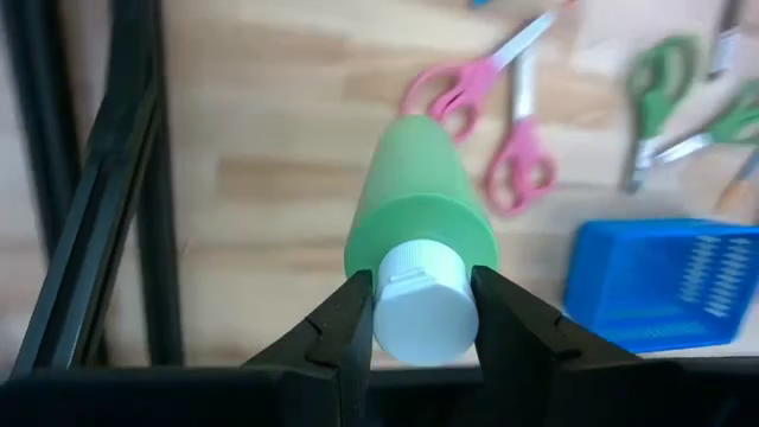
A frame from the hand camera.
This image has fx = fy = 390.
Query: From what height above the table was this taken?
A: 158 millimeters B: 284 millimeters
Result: B
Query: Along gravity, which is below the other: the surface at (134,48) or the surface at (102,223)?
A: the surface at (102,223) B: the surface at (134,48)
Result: B
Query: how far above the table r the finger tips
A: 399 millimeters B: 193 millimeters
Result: B
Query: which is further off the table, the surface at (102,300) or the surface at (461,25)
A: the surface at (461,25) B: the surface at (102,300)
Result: B
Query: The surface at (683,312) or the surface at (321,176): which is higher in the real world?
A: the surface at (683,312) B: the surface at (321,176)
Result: A
